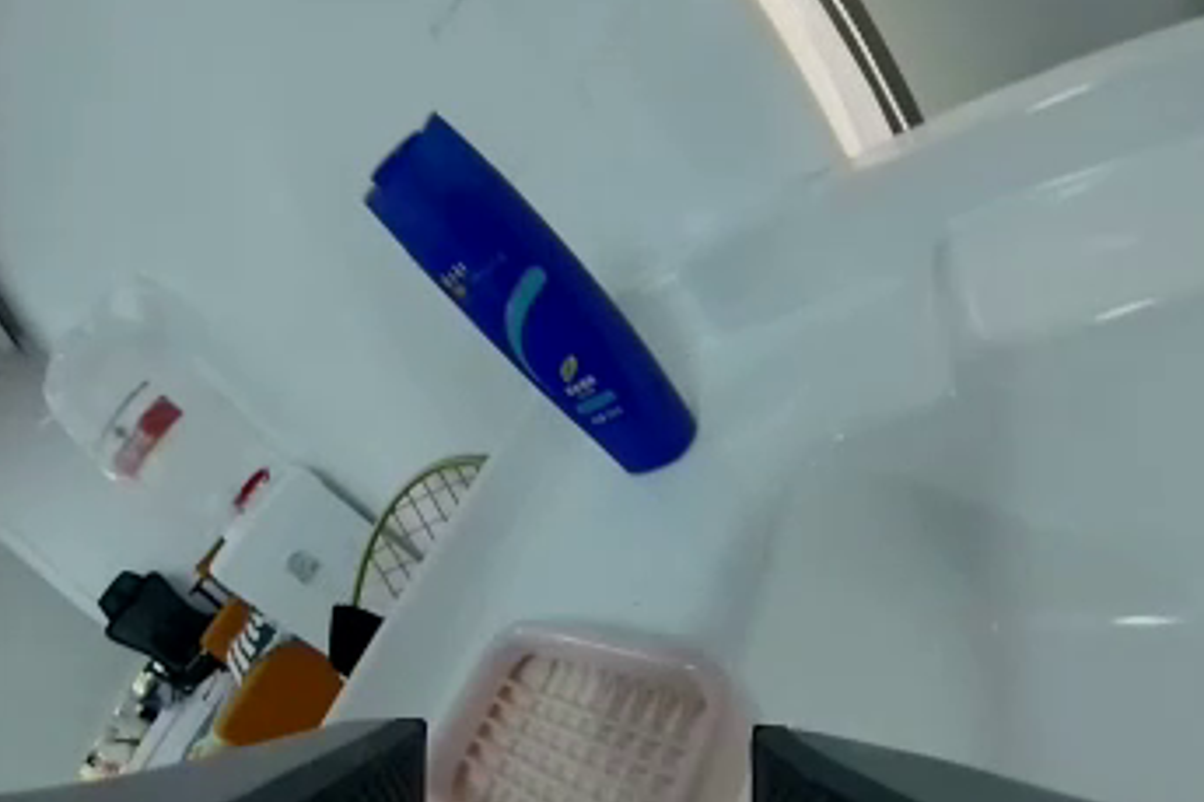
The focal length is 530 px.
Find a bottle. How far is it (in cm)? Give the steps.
Location: (530, 344)
Edge pixels: (495, 342), (578, 263)
Span in the image = sqrt((578 - 495)**2 + (342 - 263)**2) = 115 px
Physical span ~ 4.8 cm
Depth = focal length * physical span / span in the image = 530 * 4.8 / 115 = 22.1 cm
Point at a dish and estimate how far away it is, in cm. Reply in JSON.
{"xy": [582, 782], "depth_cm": 15.8}
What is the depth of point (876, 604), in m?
0.147
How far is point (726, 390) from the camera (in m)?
0.259
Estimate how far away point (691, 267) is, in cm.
28.2
